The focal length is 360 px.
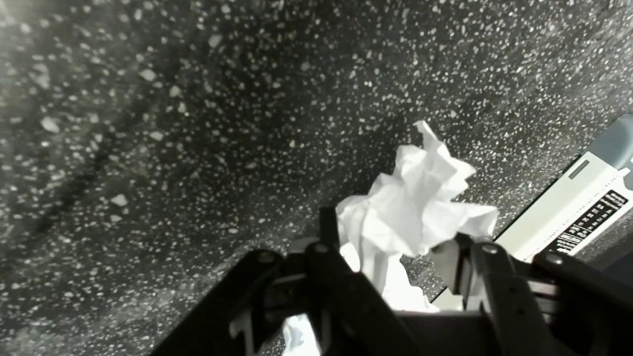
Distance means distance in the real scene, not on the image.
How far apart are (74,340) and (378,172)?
0.17m

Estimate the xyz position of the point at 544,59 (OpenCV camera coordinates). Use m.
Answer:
(0.110, -0.059, 0.176)

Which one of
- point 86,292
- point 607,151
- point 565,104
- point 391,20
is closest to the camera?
point 391,20

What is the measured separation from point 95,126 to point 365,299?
0.10m

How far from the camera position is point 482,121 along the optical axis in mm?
189

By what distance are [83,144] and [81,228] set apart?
0.04m

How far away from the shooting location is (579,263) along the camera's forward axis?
0.382 feet

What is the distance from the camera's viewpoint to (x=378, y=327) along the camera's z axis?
0.265ft

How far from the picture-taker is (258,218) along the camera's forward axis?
0.17 meters

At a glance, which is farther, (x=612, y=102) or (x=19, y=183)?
(x=612, y=102)

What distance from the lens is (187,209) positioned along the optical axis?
157mm

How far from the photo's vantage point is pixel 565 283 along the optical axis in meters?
0.11

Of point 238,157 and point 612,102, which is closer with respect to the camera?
point 238,157

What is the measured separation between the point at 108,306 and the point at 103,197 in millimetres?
70

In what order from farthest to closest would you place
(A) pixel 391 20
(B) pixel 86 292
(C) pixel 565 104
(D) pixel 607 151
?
1. (D) pixel 607 151
2. (C) pixel 565 104
3. (B) pixel 86 292
4. (A) pixel 391 20

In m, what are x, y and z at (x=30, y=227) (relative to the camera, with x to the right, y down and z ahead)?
(-0.107, 0.018, 0.136)

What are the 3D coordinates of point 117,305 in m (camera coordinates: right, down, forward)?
(-0.099, 0.062, 0.178)

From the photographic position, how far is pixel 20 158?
11.9 cm

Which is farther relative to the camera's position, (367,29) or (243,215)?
(243,215)

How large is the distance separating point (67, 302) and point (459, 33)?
208mm

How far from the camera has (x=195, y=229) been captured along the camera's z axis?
165 millimetres

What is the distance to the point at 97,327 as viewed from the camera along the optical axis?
0.600ft

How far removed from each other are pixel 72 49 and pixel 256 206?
9.2cm
